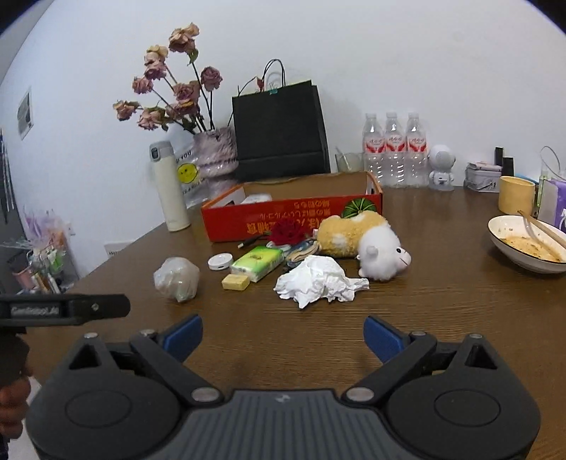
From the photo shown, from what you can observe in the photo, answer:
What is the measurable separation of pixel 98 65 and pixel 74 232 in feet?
3.40

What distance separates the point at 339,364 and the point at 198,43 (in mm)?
995

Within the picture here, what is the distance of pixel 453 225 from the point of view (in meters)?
0.41

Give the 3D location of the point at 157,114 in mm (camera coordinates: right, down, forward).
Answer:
(-362, -404, 615)

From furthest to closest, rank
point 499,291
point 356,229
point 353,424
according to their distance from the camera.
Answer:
point 356,229 → point 499,291 → point 353,424

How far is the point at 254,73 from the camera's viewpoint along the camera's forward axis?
2.221ft

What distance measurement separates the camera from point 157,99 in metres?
0.78

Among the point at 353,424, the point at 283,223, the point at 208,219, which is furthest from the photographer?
the point at 208,219

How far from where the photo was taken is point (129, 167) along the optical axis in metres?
0.96

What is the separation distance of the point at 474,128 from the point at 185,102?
32.88 inches

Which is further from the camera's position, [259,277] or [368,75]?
[368,75]

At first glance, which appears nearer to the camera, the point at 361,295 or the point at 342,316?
the point at 342,316

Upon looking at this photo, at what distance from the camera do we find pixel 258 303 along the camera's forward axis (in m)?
0.30

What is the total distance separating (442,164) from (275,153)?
1.546ft

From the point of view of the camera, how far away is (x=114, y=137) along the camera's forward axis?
2.992 ft

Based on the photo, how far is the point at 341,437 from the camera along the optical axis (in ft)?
0.14

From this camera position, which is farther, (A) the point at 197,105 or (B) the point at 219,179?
(B) the point at 219,179

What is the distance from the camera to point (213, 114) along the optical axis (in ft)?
2.54

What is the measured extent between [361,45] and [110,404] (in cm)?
86.6

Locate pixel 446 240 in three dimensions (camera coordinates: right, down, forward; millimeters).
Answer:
(261, -24, 366)

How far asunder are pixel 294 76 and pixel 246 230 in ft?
1.75

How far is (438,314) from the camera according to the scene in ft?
0.75

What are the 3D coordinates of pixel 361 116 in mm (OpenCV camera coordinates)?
(226, -402, 669)
